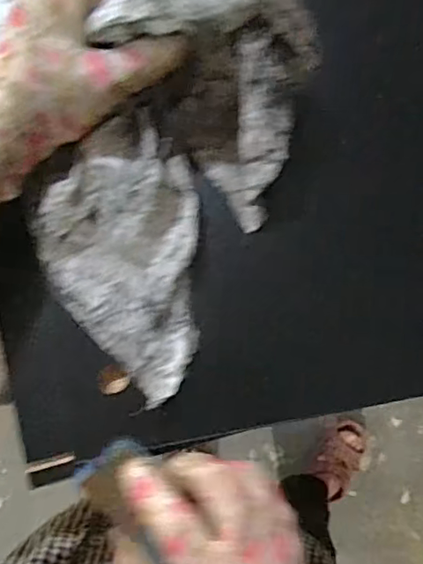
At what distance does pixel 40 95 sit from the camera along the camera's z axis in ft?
0.906

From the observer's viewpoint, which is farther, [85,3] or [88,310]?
[88,310]

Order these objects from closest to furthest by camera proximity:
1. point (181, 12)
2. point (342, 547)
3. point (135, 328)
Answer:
1. point (181, 12)
2. point (135, 328)
3. point (342, 547)

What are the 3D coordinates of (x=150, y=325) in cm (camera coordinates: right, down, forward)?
(-3.3, 2.3, 30.2)

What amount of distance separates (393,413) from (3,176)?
3.637 feet

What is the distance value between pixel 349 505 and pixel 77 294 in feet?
3.572

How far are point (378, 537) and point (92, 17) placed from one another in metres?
1.239

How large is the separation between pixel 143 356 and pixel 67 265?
68 mm

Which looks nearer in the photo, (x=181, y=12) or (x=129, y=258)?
(x=181, y=12)

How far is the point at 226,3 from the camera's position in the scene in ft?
0.865

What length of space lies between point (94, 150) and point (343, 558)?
1.171 m

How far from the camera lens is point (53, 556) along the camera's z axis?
49.2 centimetres

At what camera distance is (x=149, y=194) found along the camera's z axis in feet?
0.986

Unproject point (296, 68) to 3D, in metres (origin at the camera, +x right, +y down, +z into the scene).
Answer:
(0.043, -0.109, 0.287)

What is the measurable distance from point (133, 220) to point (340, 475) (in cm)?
101.9

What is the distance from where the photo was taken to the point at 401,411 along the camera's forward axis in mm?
1216

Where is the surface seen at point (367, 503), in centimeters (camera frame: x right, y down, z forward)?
(33.5, 47.9, 122.1)

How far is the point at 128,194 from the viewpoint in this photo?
301 millimetres

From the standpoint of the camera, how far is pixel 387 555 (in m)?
1.215

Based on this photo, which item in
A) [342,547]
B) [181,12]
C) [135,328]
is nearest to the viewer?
[181,12]

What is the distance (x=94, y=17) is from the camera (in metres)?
0.270

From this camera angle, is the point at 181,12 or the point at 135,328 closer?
the point at 181,12

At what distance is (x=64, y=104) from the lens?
28.0cm
